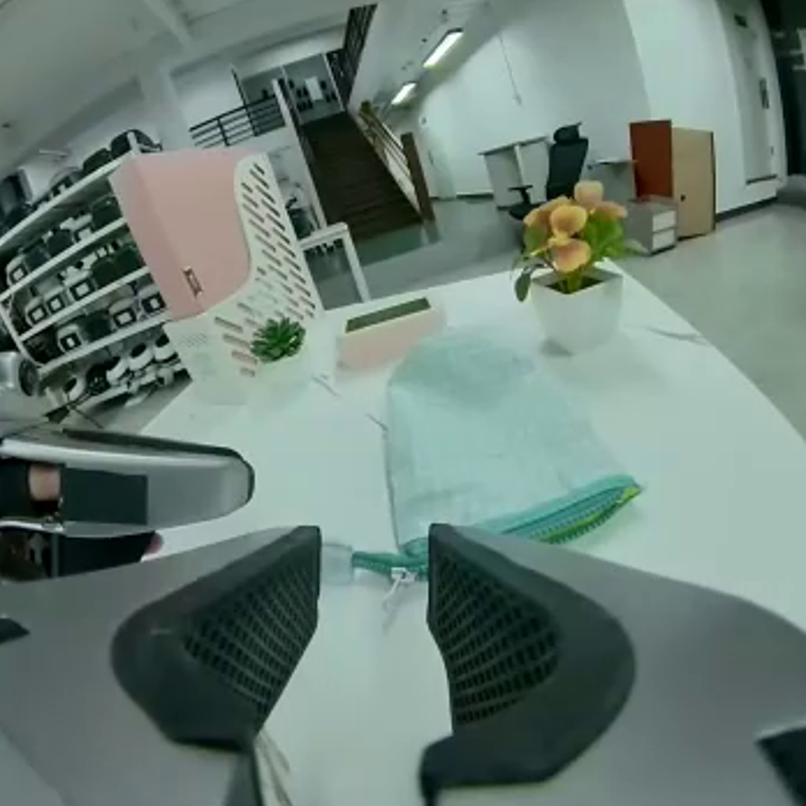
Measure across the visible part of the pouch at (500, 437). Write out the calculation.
Real size ≈ 14.0 cm
Edges: (388, 452), (591, 426)
Size in pixels = sqrt((591 - 388)^2 + (452 - 426)^2) = 205 px
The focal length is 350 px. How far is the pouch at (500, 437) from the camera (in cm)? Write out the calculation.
Distance = focal length * real size / size in pixels = 350 * 14.0 / 205 = 23.9 cm
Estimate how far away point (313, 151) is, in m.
4.723
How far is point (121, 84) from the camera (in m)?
2.227
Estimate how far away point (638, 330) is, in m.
0.307
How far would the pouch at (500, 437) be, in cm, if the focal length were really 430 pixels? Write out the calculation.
Distance = focal length * real size / size in pixels = 430 * 14.0 / 205 = 29.4 cm
